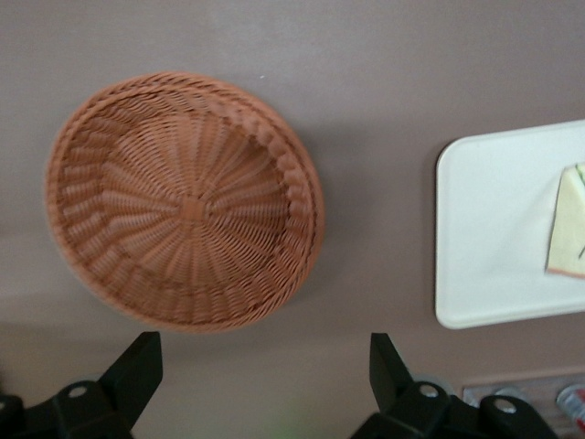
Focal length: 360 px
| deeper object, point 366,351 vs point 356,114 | point 366,351 |
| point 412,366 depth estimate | 21.1 inches |
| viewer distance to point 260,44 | 14.5 inches |
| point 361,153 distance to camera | 16.3 inches |
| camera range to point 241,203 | 16.3 inches |
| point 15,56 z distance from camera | 14.3 inches |
